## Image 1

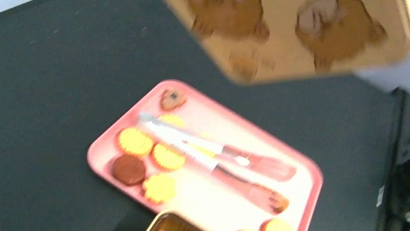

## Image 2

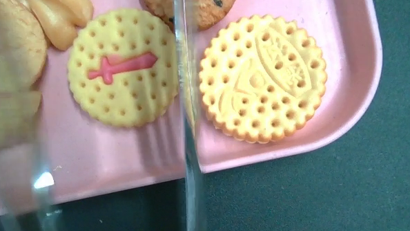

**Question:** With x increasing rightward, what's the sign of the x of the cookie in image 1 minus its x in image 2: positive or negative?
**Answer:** Negative.

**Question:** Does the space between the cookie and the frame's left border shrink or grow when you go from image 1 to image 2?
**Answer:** Grow.

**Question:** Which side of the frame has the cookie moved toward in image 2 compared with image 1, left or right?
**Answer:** Right.

